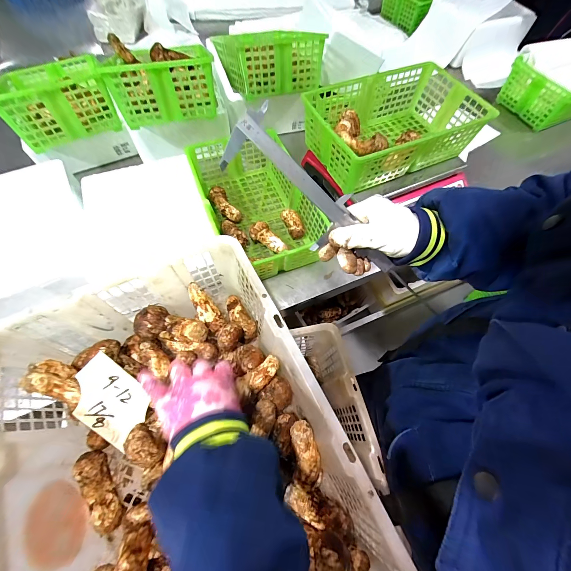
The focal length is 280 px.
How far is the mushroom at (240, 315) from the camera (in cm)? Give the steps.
Edge pixels: (227, 298), (255, 338)
Real span ≈ 8.6 cm
Apparent span = sqrt((255 - 227)^2 + (338 - 298)^2) = 49 px
Distance = focal length * real span / apparent span = 280 * 8.6 / 49 = 49.1 cm
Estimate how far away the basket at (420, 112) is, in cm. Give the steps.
Edge pixels: (308, 149), (477, 93)
Real span ≈ 38.2 cm
Apparent span = sqrt((477 - 308)^2 + (149 - 93)^2) = 178 px
Distance = focal length * real span / apparent span = 280 * 38.2 / 178 = 60.1 cm
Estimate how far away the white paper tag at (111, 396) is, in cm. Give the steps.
Edge pixels: (80, 370), (143, 422)
Real span ≈ 11.4 cm
Apparent span = sqrt((143 - 80)^2 + (422 - 370)^2) = 82 px
Distance = focal length * real span / apparent span = 280 * 11.4 / 82 = 38.9 cm
